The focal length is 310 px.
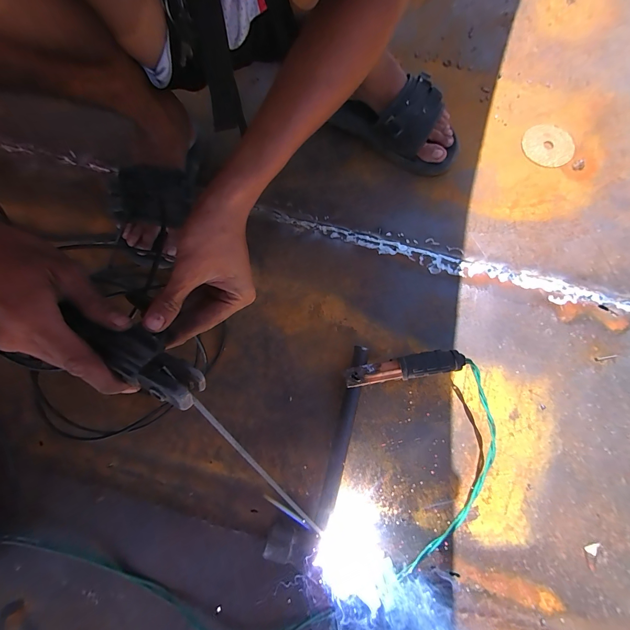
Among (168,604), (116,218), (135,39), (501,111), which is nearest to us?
(135,39)

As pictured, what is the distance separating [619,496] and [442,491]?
0.226 m

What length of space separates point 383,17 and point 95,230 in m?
0.466

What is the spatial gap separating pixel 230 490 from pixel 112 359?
259 millimetres

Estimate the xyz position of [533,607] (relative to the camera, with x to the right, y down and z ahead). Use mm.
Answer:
(261, 350, 366)

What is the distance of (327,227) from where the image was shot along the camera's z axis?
1.568ft

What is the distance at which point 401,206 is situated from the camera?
0.489m

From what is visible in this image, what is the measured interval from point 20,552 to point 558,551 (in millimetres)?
653

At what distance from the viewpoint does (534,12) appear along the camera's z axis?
574mm

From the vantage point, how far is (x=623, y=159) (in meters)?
0.507

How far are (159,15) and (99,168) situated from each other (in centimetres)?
28.8

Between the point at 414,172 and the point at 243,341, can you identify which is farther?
the point at 414,172

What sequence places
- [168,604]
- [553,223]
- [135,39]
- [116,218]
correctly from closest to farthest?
[135,39], [168,604], [116,218], [553,223]

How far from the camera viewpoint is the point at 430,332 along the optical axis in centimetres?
43.7

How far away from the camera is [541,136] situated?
0.520m

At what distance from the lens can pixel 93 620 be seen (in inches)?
14.23

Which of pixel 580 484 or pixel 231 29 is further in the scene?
pixel 580 484

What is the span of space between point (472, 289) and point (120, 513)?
1.838 ft

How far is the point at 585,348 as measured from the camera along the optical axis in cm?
44.4

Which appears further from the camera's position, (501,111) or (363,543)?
(501,111)

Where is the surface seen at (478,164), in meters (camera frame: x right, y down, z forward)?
(0.274, -0.253, 0.514)

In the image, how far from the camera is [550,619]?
0.364 m

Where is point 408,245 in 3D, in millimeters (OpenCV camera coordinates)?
(144, -108, 474)
